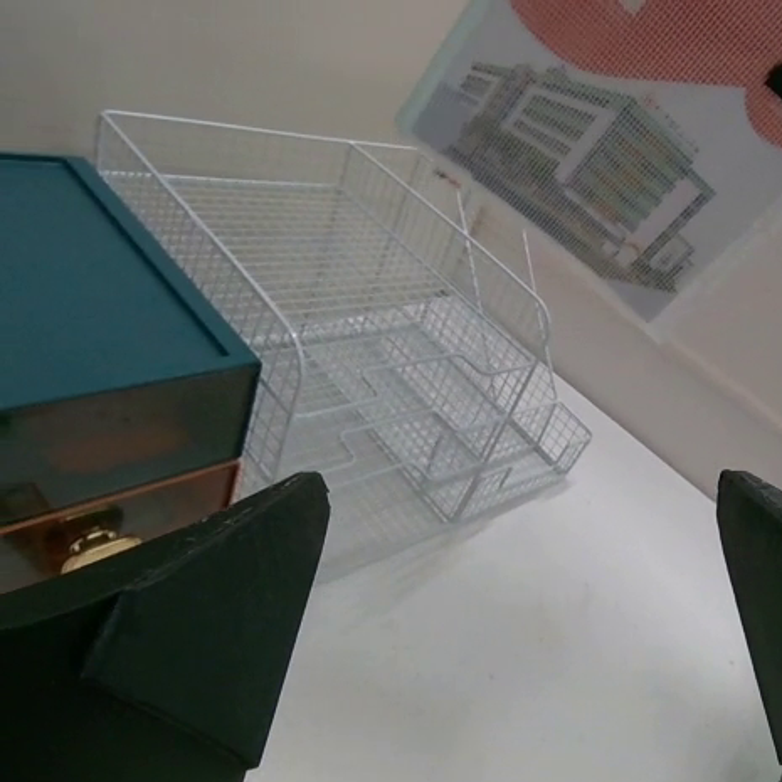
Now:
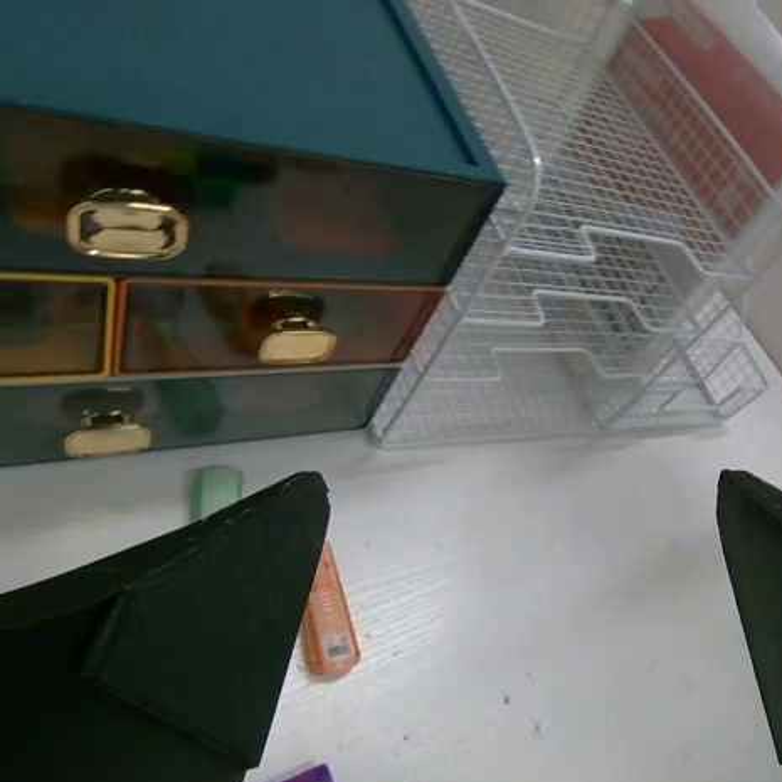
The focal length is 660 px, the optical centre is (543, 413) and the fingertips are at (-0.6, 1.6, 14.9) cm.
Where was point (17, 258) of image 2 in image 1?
out of view
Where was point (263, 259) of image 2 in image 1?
[44, 495]
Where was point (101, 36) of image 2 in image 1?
out of view
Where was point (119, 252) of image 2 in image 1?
out of view
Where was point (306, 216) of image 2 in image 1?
[76, 446]
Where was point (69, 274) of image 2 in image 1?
out of view
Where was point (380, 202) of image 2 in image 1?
[150, 410]
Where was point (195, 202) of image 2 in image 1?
out of view
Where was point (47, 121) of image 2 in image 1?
out of view
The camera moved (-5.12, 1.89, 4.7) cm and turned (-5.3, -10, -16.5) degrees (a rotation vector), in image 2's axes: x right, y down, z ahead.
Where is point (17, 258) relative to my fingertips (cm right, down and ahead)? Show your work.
Match in image 1: out of view, so can't triangulate
Depth by eye ≈ 25.2 cm
Right of the camera ≈ -20.4 cm
Down from the camera ≈ -6.0 cm
From the fingertips = (right, down, depth) - fingertips = (-20.4, -6.0, 25.2) - (-0.6, 1.6, 14.9) = (-19.8, -7.6, 10.3) cm
Is that point where the fingertips would close? no
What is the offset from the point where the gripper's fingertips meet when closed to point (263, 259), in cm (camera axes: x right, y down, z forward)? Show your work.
Match in image 1: (44, 495)
Lens distortion: small
Corrected for the turn = (44, 495) rotated by (5.3, 10, 16.5) degrees = (209, 314)
Parallax in y = 314 - 259 = 55 px
Pixels from centre = 314 - 413 = -99 px
Depth = (focal length · move down - pixels from centre · move ahead) / parallax = (660 · 1.89 - (-99) · 4.7) / 55 = (1247.4 - (-465.3)) / 55 = 1712.7 / 55 = 31.1 cm
Right of the camera = (x - centre x) · depth / focal length = (263 - 543) · 31.1 / 660 = -13.2 cm
Down from the camera = (y - centre y) · depth / focal length = (259 - 413) · 31.1 / 660 = -7.3 cm
From the fingertips = (right, down, depth) - fingertips = (-13.2, -7.3, 31.1) - (-0.6, 1.6, 14.9) = (-12.6, -8.9, 16.2) cm
Is that point where the fingertips would close? no
